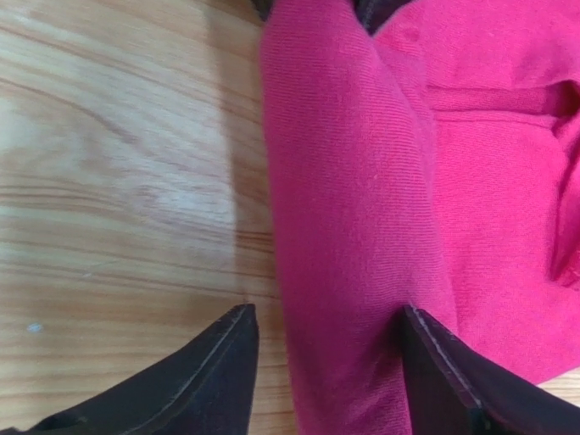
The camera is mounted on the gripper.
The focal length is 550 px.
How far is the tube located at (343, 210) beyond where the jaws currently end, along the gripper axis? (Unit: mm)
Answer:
I'd say 12mm.
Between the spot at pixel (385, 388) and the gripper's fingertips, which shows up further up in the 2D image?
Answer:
The gripper's fingertips are further up in the 2D image.
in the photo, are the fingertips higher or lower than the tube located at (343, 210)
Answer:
The fingertips are lower in the photo.
